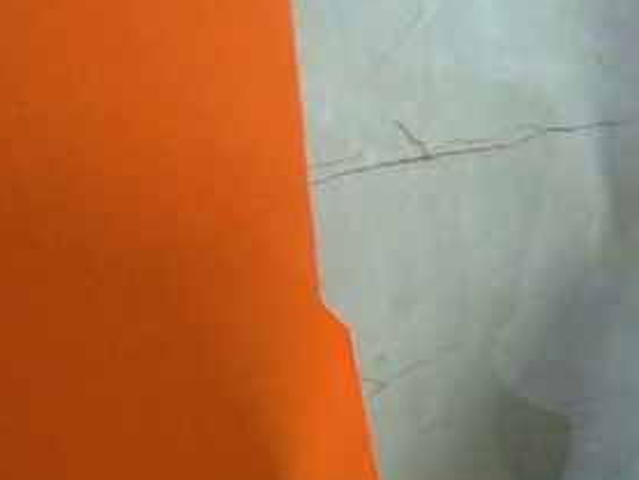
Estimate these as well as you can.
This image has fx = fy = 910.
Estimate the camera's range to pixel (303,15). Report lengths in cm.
9.2 cm

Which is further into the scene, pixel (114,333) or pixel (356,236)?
pixel (356,236)

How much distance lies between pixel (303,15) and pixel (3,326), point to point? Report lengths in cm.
4.3 cm

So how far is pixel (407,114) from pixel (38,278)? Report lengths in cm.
5.1 cm

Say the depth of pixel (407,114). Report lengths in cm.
10.7 cm

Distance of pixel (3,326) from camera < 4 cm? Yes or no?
no

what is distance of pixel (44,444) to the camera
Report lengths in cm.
7.7 cm

